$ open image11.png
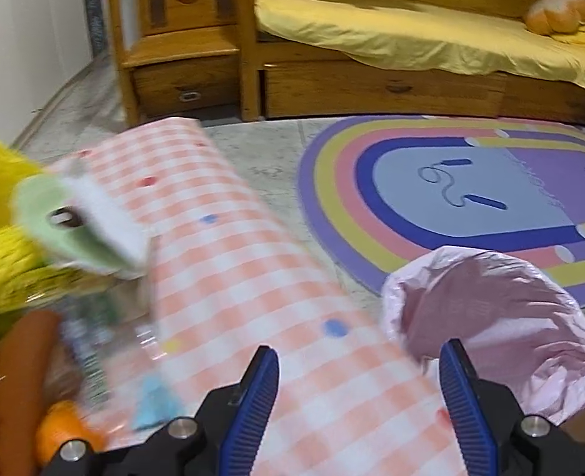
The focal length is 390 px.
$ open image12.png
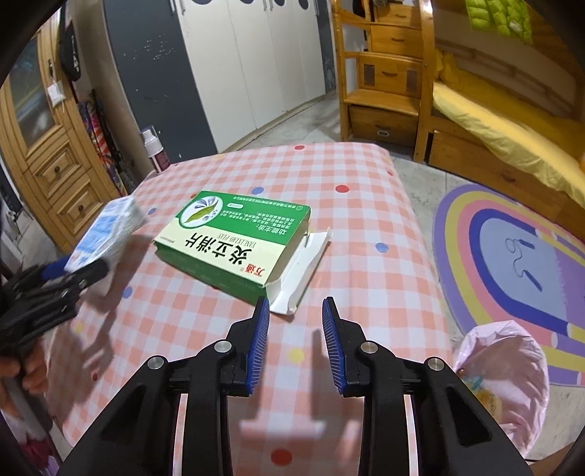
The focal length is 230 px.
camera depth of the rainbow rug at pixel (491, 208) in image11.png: 95.1 centimeters
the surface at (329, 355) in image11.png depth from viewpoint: 20.5 centimeters
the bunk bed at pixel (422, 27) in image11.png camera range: 115.1 centimeters
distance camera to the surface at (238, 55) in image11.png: 118.8 centimeters
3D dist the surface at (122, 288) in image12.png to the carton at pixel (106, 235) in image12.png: 6.2 centimeters
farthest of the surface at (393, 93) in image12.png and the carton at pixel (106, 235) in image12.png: the surface at (393, 93) in image12.png
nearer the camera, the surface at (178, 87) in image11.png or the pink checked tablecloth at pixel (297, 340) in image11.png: the pink checked tablecloth at pixel (297, 340) in image11.png
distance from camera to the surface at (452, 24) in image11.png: 126.0 centimeters
